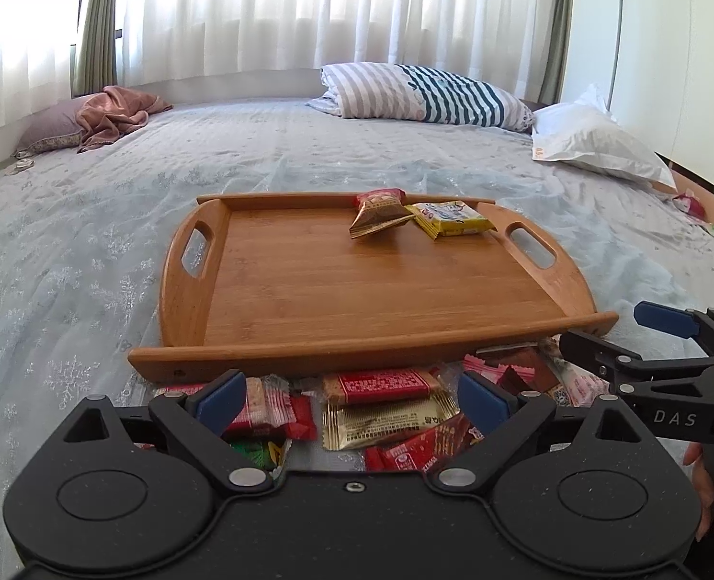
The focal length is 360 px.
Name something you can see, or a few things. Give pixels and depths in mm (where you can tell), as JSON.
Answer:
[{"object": "crumpled pink cloth", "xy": [117, 111]}, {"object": "mauve pillow", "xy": [51, 129]}, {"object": "pale blue bedspread", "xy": [94, 224], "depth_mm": 333}, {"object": "striped pillow", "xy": [423, 97], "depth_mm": 1159}, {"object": "white pillow", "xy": [595, 143], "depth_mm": 839}]

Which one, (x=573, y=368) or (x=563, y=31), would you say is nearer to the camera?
(x=573, y=368)

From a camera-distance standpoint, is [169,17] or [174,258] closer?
[174,258]

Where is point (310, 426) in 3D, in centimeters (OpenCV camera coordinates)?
(-2.5, 7.2, 17.8)

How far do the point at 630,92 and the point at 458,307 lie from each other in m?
1.538

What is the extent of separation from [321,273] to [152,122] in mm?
1133

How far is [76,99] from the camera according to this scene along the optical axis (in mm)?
856

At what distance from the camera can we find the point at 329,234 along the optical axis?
35.5cm

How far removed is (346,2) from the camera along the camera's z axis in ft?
4.062

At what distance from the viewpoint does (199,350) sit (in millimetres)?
191

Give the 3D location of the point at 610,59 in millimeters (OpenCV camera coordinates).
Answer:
(1136, -1028, 1035)

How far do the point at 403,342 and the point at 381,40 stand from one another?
1667 millimetres

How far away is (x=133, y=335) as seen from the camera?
0.218 metres

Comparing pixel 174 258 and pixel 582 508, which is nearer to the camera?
pixel 582 508

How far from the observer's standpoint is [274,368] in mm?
200

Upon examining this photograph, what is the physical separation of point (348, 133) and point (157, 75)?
3.833 feet

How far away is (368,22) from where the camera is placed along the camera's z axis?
130.8 centimetres

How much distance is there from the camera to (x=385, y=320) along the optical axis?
0.259 metres
